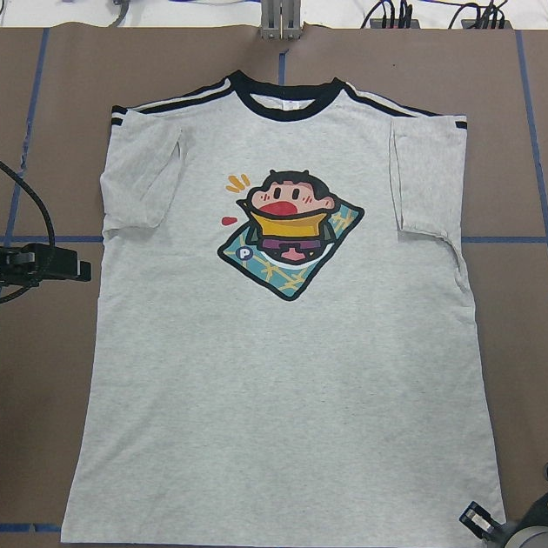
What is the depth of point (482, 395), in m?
0.81
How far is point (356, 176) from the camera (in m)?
0.94
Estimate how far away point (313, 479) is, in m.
0.78
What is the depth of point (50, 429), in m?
0.80
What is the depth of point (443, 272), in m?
0.88
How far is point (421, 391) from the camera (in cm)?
81.8
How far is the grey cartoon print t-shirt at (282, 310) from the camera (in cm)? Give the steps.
Edges: (92, 306), (473, 315)
True size ~ 53.7 cm
Size in the image = sqrt((473 - 92)**2 + (315 - 306)**2) = 381 px
Focal length ~ 610 px
Distance = focal length * true size / size in the image = 610 * 53.7 / 381 = 86.0 cm
